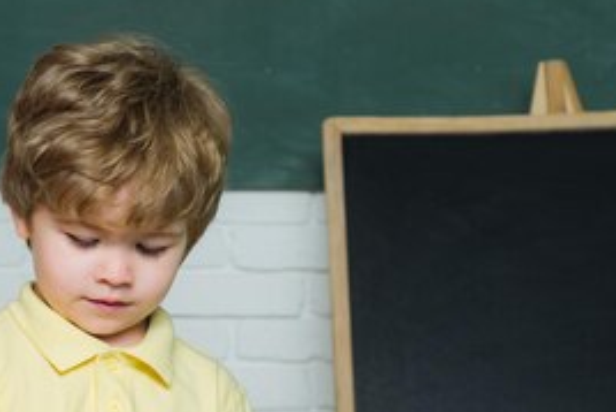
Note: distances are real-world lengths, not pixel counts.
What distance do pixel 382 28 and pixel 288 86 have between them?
18cm

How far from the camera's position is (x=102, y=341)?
1.70 m

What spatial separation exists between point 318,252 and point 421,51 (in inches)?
14.0

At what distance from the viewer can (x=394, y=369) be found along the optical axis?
98.3 inches

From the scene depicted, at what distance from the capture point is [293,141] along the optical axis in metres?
2.72

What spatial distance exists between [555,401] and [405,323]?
9.6 inches

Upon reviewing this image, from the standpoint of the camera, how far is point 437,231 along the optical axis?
2568mm

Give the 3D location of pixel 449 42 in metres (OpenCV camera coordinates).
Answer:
(0.22, -0.26, 2.75)

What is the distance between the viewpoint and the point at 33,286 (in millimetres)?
1722

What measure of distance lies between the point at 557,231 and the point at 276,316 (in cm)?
46

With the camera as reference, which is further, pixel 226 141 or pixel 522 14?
pixel 522 14

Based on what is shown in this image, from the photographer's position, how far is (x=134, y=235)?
1.63m

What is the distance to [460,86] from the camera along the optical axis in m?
2.74

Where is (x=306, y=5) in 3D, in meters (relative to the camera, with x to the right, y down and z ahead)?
(0.00, -0.32, 2.73)

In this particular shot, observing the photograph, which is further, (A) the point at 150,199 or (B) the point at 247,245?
(B) the point at 247,245

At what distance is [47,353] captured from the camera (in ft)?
5.47

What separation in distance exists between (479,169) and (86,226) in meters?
1.09

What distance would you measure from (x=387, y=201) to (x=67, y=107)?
0.98 meters

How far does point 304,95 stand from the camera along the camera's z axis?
107 inches

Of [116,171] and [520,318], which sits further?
[520,318]

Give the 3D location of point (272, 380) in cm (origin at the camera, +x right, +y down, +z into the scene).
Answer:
(-6, 28, 271)
